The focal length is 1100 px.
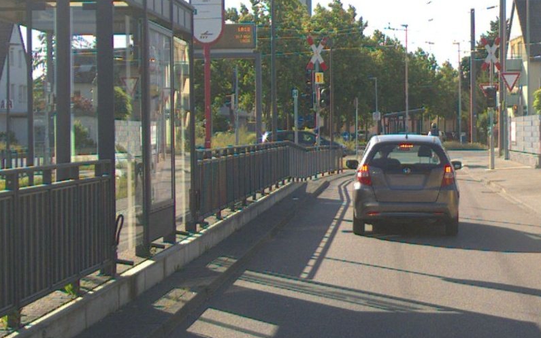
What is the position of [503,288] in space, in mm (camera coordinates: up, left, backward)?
(-1176, -2396, -11191)

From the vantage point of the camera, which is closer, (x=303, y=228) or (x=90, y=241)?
(x=90, y=241)

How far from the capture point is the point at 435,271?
41.3ft

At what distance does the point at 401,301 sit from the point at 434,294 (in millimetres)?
805

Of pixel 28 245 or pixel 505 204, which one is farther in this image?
pixel 505 204

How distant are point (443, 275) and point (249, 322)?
3.72 m

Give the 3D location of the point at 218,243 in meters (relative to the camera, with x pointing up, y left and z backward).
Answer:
(-0.92, 0.66, -14.59)

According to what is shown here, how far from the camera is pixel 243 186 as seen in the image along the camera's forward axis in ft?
59.7

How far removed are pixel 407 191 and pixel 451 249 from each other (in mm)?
1663

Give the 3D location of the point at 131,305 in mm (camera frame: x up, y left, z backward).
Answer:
(-1072, 1128, -9316)

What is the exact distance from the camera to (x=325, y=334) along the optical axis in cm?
860

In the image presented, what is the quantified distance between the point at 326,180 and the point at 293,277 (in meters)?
20.4

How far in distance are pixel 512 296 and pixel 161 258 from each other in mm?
3434

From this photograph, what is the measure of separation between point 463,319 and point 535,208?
14.2m

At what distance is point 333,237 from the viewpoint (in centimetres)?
1670

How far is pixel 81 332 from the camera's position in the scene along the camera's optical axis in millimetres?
8083

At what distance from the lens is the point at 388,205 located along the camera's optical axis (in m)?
16.2

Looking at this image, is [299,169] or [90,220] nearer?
[90,220]

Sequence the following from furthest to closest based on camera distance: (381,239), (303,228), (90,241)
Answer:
(303,228)
(381,239)
(90,241)

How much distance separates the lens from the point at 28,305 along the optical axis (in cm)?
797

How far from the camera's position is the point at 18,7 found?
11279 millimetres

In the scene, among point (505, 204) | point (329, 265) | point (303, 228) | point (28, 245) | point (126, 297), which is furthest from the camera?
point (505, 204)

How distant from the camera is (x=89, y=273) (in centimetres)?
897
